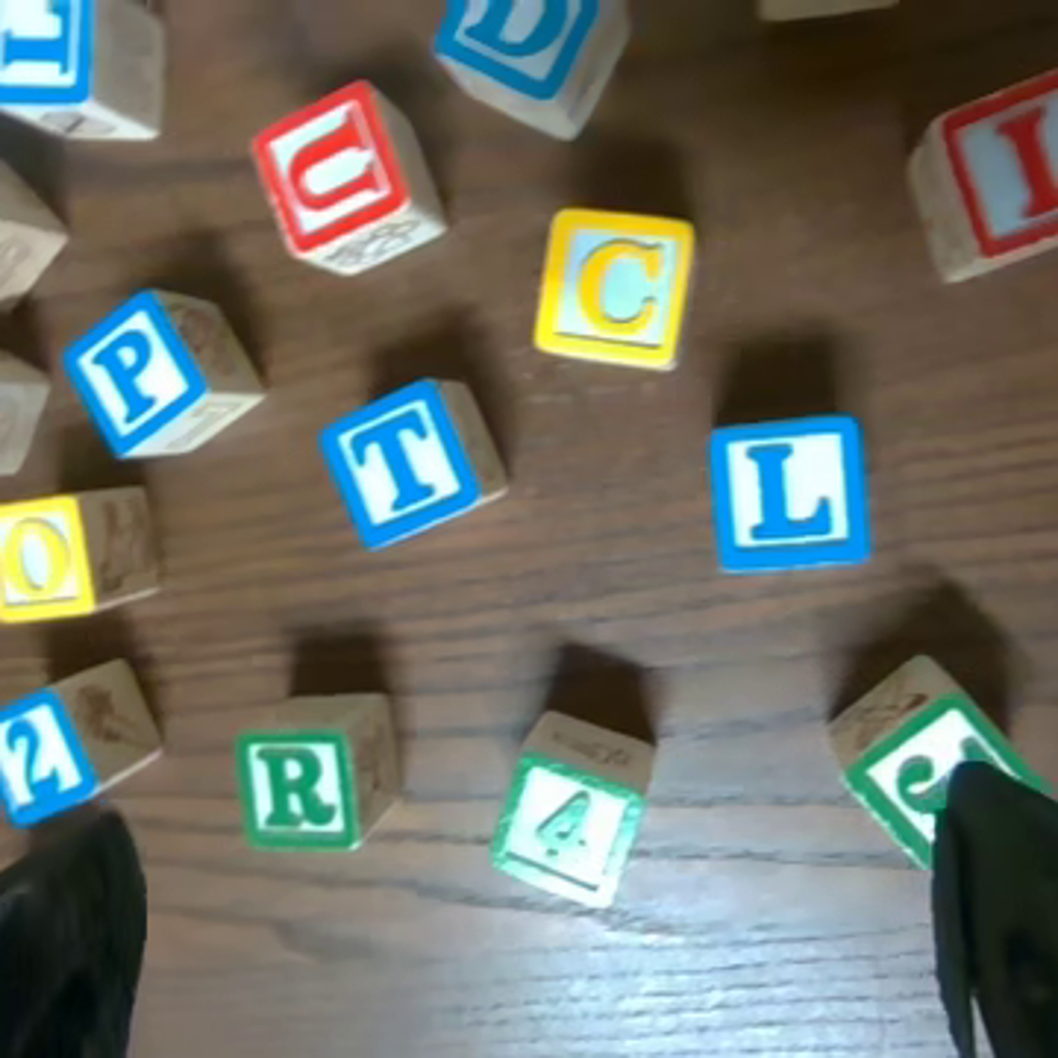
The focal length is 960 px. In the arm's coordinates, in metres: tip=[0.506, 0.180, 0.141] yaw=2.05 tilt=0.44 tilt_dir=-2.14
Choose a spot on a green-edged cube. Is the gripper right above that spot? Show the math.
Green-edged cube: pixel (586, 765)
Going straight down, the gripper lands at: (652, 637)
Error right in the image ≈ -0.012 m
Error up in the image ≈ -0.026 m
Image right, in the arm's axes = (cos(yaw), sin(yaw)) = (cos(2.05), sin(2.05)) = (-0.461, 0.887)
Image up, in the arm's axes = (-sin(yaw), cos(yaw)) = (-0.887, -0.461)
Move = error right × image right + error up × image up = -0.012 × (-0.461, 0.887) + (-0.026) × (-0.887, -0.461) = (0.029, 0.001) m
Target = tip + move = (0.506, 0.180) + (0.029, 0.001) = (0.535, 0.181) m
Length of the move = √(0.029² + 0.001²) = 0.029 m
Lined up (within 0.02 m)? 0.029 ≥ 0.02, so no
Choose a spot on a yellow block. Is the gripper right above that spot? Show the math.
Yellow block: pixel (618, 268)
Going straight down, the gripper lands at: (652, 637)
Error right in the image ≈ -0.004 m
Error up in the image ≈ 0.083 m
Image right, in the arm's axes = (cos(yaw), sin(yaw)) = (cos(2.05), sin(2.05)) = (-0.461, 0.887)
Image up, in the arm's axes = (-sin(yaw), cos(yaw)) = (-0.887, -0.461)
Move = error right × image right + error up × image up = -0.004 × (-0.461, 0.887) + 0.083 × (-0.887, -0.461) = (-0.072, -0.042) m
Target = tip + move = (0.506, 0.180) + (-0.072, -0.042) = (0.434, 0.138) m
Length of the move = √((-0.072)² + (-0.042)²) = 0.083 m
Lined up (within 0.02 m)? 0.083 ≥ 0.02, so no
